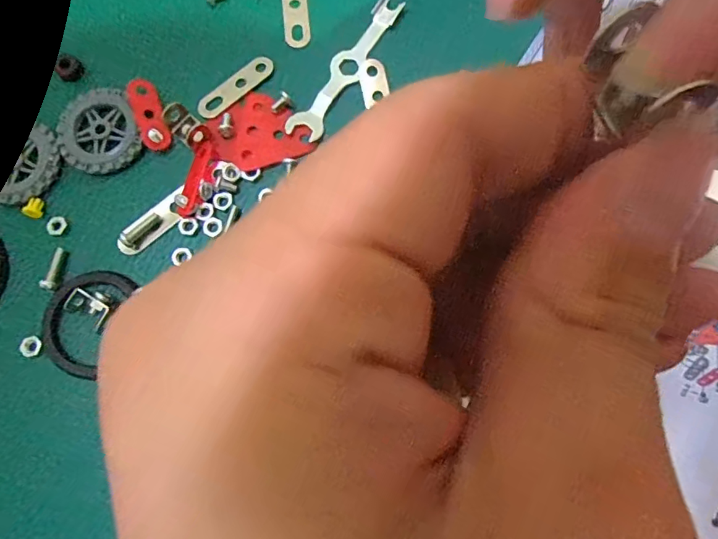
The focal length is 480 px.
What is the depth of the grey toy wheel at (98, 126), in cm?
18.1
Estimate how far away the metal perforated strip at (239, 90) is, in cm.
18.5
